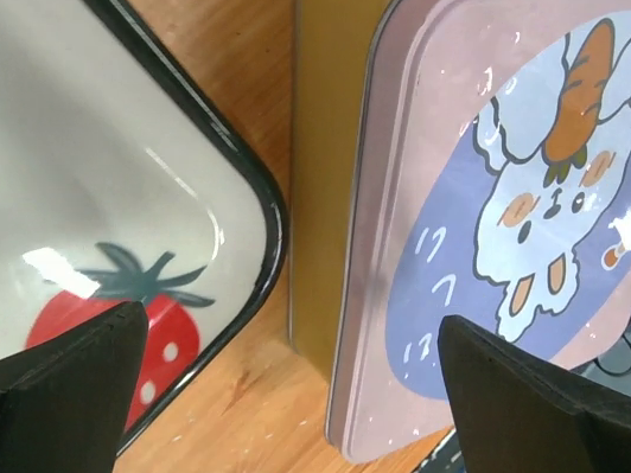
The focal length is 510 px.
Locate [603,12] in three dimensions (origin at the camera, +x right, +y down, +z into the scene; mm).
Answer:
(85, -67, 157)

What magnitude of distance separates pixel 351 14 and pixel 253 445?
0.688 feet

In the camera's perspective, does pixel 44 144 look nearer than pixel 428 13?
No

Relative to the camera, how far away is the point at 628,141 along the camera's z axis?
0.687 feet

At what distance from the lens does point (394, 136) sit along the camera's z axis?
0.131 metres

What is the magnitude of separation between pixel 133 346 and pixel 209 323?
0.198 feet

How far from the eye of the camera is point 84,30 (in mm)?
137

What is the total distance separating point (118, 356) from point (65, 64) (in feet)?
0.265

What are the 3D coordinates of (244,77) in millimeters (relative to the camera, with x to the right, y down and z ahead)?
(-24, -54, 174)

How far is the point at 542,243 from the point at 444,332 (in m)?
0.088

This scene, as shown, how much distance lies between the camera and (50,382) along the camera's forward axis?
0.089m

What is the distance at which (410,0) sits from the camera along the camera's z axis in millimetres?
122

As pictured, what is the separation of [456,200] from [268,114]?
0.073 meters

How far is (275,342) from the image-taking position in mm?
237

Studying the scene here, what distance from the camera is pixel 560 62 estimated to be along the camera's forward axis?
157mm

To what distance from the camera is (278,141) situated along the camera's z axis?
0.192 meters

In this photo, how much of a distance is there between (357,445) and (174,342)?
0.082m

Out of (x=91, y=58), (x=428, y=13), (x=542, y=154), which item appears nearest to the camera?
(x=428, y=13)

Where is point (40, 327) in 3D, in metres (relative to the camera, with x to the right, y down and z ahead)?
(-0.092, 0.031, 0.166)

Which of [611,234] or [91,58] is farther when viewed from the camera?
[611,234]

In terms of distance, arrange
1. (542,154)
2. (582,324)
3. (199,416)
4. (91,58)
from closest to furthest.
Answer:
(91,58) < (542,154) < (199,416) < (582,324)

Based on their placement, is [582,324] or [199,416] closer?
[199,416]

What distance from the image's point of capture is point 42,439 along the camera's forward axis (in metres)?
0.086
